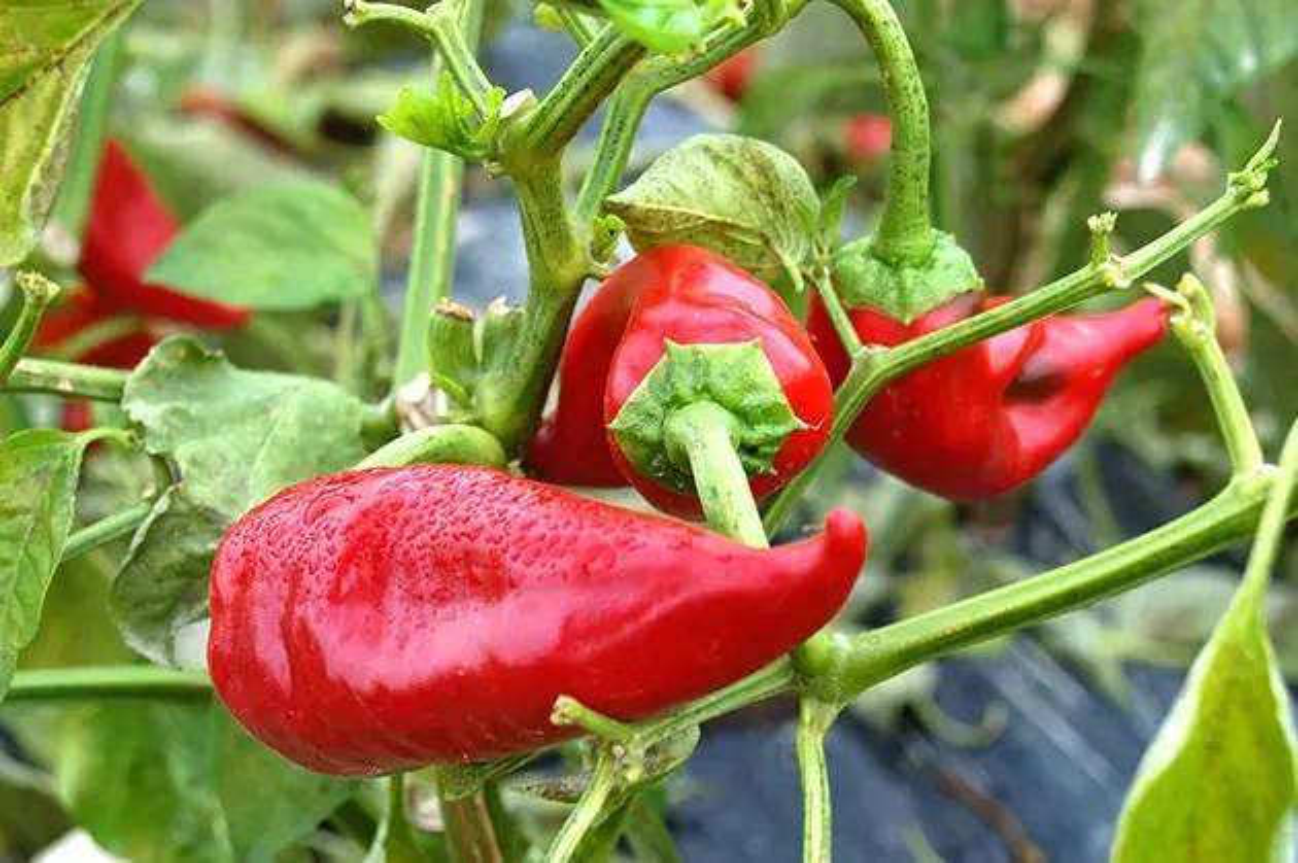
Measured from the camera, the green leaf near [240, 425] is 0.468 m away.
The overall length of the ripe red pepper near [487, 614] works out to 0.099 m.
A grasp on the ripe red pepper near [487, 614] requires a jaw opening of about 0.044 m.
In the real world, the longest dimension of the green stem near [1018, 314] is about 0.103 m.
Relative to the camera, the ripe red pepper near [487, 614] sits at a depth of 0.374 m.
